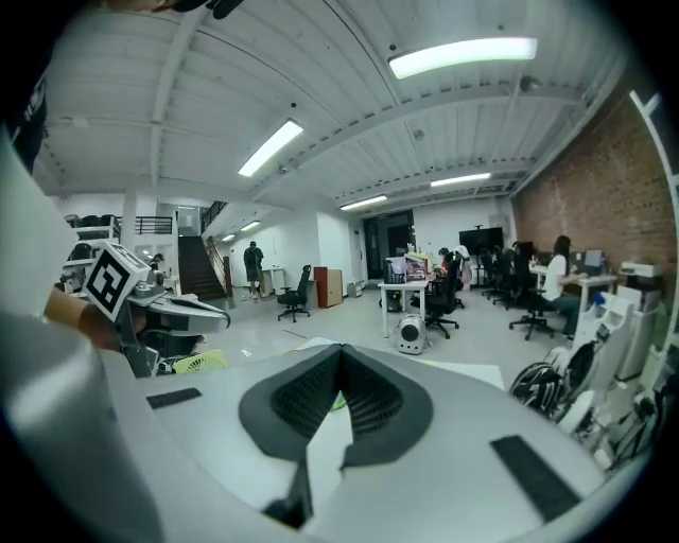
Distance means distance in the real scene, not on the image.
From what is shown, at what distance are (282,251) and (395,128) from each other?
4059mm

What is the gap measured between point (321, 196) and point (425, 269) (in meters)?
3.262

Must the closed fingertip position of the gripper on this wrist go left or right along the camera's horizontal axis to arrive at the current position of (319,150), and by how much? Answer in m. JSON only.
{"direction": "left", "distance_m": 0.294}

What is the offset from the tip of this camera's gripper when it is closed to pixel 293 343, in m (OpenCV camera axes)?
(-0.685, 1.023, 2.076)

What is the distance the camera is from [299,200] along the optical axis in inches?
163.83

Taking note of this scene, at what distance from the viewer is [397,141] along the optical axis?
6.774 ft

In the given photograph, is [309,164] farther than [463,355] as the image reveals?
Yes

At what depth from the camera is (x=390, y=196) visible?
411.5cm

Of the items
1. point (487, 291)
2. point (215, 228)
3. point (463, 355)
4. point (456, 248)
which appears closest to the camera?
point (463, 355)

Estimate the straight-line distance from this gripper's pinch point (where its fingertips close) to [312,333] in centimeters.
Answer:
258.7

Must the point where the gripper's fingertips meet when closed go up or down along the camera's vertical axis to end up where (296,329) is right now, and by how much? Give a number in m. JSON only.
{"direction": "down", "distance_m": 0.992}

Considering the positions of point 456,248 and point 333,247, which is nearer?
point 456,248

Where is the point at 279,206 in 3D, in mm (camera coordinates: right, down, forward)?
(-1651, -1708, 4033)

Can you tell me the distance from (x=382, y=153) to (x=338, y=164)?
81.7cm

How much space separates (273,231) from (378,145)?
3.911 m

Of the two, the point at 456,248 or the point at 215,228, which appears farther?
the point at 215,228

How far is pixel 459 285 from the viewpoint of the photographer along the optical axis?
258.5 cm

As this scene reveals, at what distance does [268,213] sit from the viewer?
16.199 ft

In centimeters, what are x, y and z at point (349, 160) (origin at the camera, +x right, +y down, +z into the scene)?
(15.9, -197.3, 259.4)

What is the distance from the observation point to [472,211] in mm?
3667

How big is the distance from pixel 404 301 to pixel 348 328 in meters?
1.232

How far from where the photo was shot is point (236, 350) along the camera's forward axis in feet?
6.348

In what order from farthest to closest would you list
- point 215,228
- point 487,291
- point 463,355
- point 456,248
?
point 215,228 → point 487,291 → point 456,248 → point 463,355

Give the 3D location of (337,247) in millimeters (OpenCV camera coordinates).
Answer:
(-80, -608, 4443)

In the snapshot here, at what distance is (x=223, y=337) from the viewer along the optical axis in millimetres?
2296

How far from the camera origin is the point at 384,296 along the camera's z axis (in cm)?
204.3

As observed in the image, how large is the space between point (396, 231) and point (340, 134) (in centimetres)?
375.3
